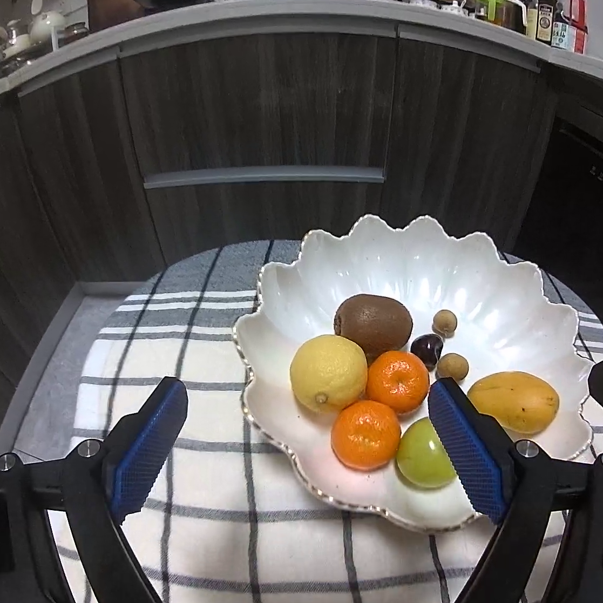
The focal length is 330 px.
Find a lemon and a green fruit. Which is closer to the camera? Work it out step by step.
Lemon: pixel (328, 373), depth ≈ 20.4 cm
Green fruit: pixel (424, 454), depth ≈ 17.4 cm
Compare the depths: 17.4 < 20.4
Closer: green fruit
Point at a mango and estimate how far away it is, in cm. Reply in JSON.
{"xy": [513, 401], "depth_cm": 19.5}
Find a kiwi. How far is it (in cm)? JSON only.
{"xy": [372, 319], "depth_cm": 24.5}
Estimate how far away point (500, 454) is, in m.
0.066
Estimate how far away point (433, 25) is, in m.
0.467
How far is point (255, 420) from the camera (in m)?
0.175
